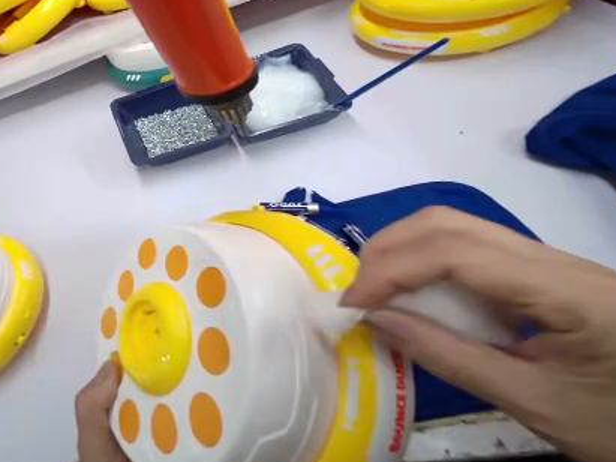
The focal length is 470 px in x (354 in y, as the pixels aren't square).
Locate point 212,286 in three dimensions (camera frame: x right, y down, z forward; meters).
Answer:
(-0.044, 0.035, 0.235)

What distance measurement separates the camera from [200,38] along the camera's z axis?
0.187 metres

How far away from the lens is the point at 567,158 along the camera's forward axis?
0.436 m

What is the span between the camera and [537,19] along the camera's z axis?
484 millimetres

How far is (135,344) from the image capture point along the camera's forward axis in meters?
0.261

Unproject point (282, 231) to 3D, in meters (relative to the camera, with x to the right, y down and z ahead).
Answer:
(-0.014, 0.001, 0.276)

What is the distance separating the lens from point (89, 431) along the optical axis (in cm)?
27.3

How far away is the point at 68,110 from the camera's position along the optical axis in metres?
0.576

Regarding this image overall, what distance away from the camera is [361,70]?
0.542 metres

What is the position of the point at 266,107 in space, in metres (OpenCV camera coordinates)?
(-0.034, -0.162, 0.481)

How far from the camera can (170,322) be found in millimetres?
246

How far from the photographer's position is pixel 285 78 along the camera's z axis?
0.490 m
